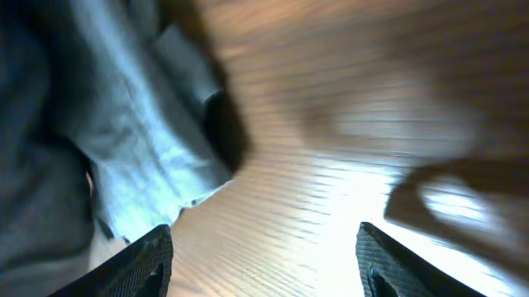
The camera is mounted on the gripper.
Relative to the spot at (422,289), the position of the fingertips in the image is higher.
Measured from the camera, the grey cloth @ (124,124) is 16.2 cm away.
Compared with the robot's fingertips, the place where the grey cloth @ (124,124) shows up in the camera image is higher.
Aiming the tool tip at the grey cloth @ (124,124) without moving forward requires 8.4 cm left and 1.7 cm up.
